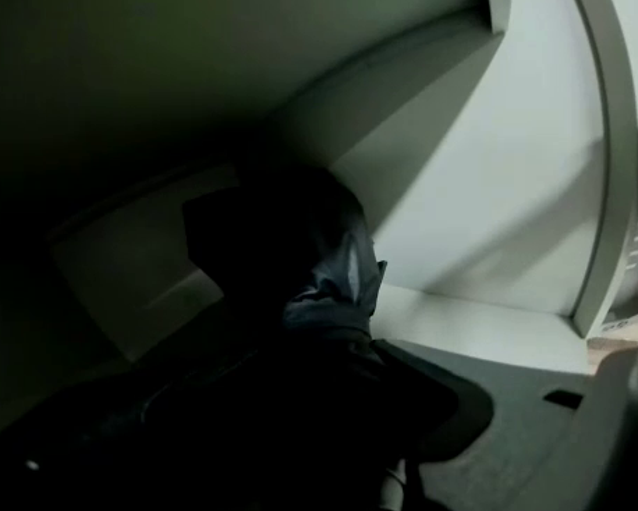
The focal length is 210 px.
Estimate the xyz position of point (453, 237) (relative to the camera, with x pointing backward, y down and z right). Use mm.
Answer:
(-147, -13, 104)

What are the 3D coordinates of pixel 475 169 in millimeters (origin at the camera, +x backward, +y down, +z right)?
(-110, -54, 100)

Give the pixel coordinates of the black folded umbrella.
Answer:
(328, 266)

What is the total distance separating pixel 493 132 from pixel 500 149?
0.035 ft

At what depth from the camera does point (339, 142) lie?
0.17m

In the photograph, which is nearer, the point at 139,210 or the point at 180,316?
the point at 139,210

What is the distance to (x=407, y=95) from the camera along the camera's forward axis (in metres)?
0.11

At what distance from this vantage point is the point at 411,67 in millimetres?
98

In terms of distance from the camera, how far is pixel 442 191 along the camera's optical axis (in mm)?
133

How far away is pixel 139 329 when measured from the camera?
24.0 centimetres

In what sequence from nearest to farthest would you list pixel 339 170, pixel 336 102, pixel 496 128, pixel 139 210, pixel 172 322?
pixel 496 128 → pixel 336 102 → pixel 339 170 → pixel 139 210 → pixel 172 322

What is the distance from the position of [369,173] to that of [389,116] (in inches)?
1.91

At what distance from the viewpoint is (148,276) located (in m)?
0.25

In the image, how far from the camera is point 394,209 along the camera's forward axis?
168 millimetres

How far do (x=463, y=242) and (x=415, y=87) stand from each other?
0.382 feet

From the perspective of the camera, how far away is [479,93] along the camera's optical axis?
8.3cm

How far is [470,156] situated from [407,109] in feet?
0.17

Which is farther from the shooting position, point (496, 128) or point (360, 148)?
point (360, 148)
